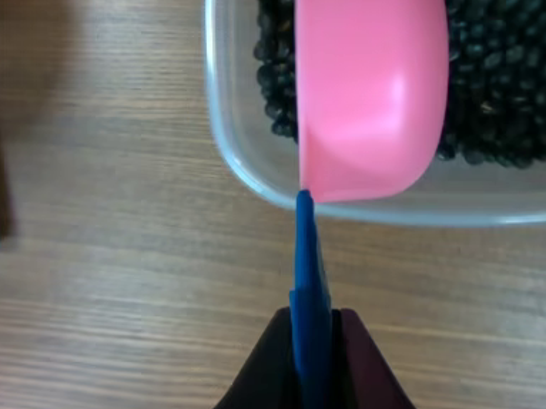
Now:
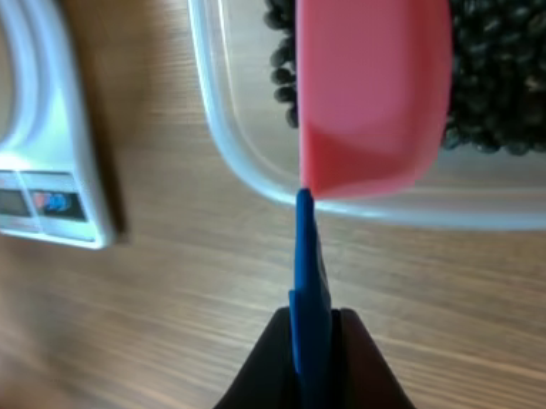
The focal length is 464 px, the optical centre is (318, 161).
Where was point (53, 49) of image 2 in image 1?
out of view
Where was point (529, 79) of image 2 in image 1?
[484, 103]
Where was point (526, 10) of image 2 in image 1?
[482, 48]
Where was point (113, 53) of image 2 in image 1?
[9, 30]
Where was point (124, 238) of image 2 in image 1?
[9, 244]
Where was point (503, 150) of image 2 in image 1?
[462, 160]
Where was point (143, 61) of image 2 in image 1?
[54, 44]
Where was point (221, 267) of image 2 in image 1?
[144, 268]
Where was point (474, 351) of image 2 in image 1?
[401, 322]
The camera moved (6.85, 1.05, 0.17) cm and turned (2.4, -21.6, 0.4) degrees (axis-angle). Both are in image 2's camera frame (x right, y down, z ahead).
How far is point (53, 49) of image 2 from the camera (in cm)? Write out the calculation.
Match in image 1: out of view, so can't triangulate
Depth ≈ 30.0 cm
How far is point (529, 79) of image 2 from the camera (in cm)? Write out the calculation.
Match in image 1: (484, 103)
Lens distortion: small
With the camera's turn undone = (484, 103) rotated by (-2.4, 21.6, -0.4) degrees = (723, 109)
Disparity in x = 723 - 529 = 194 px
Pixels from centre = 723 - 318 = 405 px
Depth = (focal length · move right - pixels from centre · move ahead) / disparity = (464 · 6.85 - 405 · 0.17) / 194 = (3178.4 - 68.85) / 194 = 3109.55 / 194 = 16.0 cm
